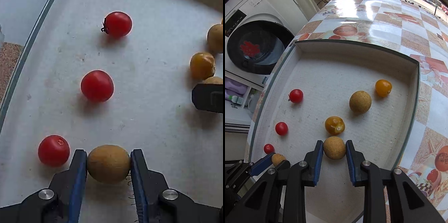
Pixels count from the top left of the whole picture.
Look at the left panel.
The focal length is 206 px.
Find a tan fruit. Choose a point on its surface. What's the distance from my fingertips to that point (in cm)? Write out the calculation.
Where the fingertips would meet: at (108, 156), depth ≈ 13.1 cm
Tan fruit: at (108, 164), depth ≈ 10.9 cm
Ahead = object depth - fingertip depth = 10.9 - 13.1 = -2.2 cm
Right of the fingertips ≈ 0.0 cm
Down from the fingertips ≈ -0.1 cm
Total distance = √(ahead² + right² + down²) = √((-2.2)² + 0.0² + (-0.1)²) = 2.2 cm
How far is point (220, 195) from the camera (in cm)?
13.5
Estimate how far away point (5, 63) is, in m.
0.15
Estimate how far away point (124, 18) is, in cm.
15.0
